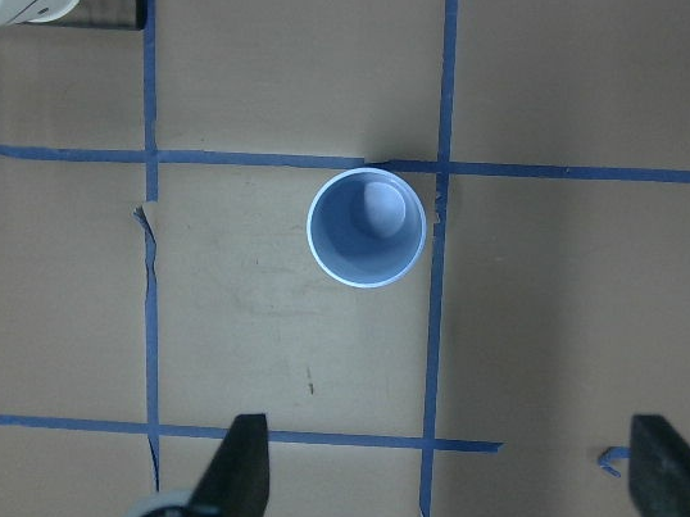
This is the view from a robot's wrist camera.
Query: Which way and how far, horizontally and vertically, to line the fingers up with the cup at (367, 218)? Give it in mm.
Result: left by 41; up by 17
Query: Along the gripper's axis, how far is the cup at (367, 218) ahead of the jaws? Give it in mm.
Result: 335
